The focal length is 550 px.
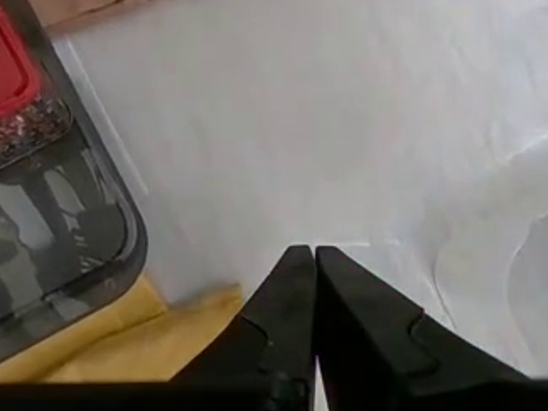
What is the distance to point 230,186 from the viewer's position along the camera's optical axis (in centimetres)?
29.7

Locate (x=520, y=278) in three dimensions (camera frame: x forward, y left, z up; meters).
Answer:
(0.329, -0.145, -0.043)

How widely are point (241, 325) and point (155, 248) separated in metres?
0.23

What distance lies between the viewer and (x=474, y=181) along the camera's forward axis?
325mm

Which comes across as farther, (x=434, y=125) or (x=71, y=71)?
(x=434, y=125)

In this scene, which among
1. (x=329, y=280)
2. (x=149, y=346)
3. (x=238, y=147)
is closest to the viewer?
(x=329, y=280)

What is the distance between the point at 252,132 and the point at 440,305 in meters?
0.15

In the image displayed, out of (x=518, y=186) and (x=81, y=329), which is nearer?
(x=81, y=329)

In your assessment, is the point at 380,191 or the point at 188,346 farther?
the point at 380,191

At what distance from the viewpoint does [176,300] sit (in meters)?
0.29

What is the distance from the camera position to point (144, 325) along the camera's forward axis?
274 millimetres

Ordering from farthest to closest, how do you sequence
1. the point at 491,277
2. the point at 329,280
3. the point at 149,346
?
the point at 491,277
the point at 149,346
the point at 329,280

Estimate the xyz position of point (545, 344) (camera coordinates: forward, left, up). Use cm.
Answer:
(33.1, -16.1, -8.2)

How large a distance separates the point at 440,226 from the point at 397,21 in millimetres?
123

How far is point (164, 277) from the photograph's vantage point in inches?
11.39

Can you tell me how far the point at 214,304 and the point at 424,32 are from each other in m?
0.20

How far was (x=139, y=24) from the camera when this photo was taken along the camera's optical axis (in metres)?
0.29

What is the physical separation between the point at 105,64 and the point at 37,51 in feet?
0.28

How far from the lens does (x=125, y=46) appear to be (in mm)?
288

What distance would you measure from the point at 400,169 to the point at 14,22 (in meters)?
0.21

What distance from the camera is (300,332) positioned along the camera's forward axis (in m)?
0.07

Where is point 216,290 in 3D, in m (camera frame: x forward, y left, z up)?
(0.293, 0.031, -0.045)

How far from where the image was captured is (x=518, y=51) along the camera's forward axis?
0.33 m
